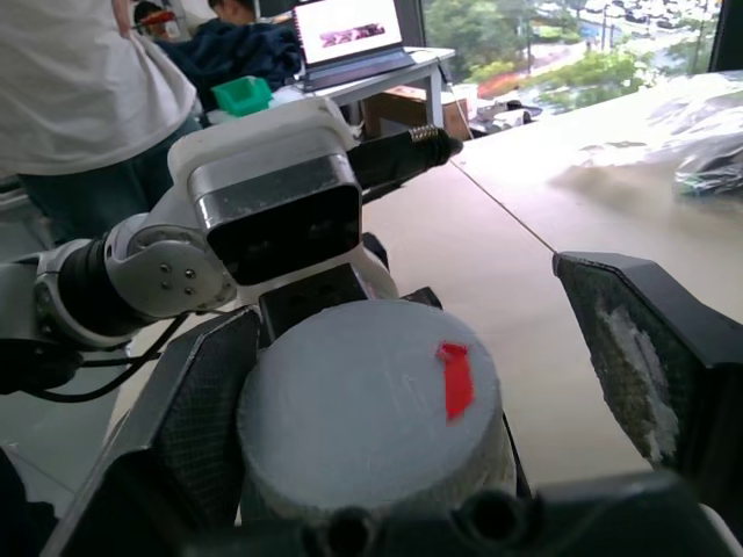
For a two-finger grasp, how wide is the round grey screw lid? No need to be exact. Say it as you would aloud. Five centimetres.
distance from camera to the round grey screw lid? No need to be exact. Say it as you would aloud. Eight centimetres.
